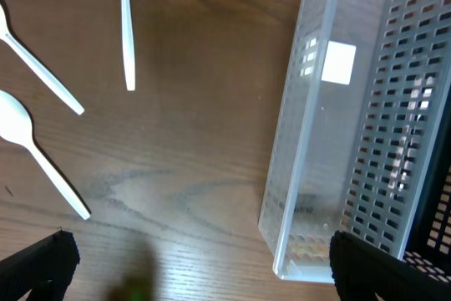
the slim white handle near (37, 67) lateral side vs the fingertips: left
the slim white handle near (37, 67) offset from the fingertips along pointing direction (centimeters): 21.9
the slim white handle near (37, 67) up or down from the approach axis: up
